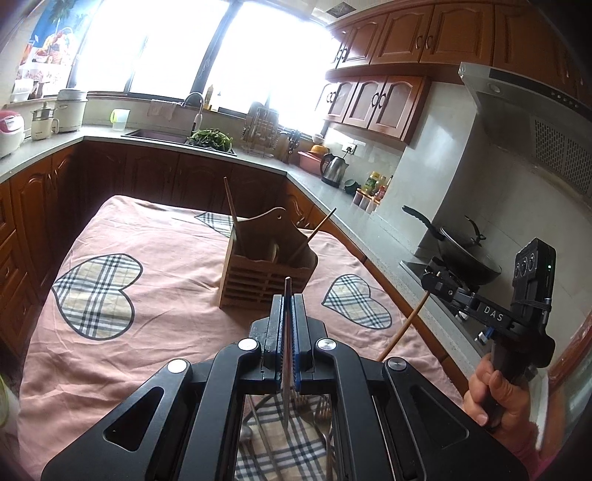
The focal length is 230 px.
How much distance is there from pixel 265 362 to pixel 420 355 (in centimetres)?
53.9

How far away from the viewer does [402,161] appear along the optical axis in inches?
40.90

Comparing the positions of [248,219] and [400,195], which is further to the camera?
[400,195]

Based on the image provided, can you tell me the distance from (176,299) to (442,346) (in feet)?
2.11

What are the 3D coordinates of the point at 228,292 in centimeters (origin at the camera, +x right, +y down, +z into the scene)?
(-9.7, 8.7, 38.2)

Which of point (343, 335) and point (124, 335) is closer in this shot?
point (124, 335)

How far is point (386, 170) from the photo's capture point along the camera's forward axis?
140.7 cm

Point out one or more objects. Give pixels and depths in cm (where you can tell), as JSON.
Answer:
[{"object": "wooden holder", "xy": [268, 275], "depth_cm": 37.9}, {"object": "thin metal utensil", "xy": [286, 370]}]

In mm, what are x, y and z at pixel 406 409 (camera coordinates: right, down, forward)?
(33, 46, 44)

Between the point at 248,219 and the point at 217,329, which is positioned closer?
the point at 217,329

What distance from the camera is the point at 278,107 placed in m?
1.91

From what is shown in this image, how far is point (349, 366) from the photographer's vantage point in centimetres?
6.6

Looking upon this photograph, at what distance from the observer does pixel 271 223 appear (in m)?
0.40

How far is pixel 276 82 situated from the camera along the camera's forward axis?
1.77 metres

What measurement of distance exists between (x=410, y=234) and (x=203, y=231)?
0.89 m

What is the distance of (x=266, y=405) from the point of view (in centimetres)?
25.8

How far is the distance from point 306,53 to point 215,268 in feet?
7.48

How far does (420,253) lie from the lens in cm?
92.4
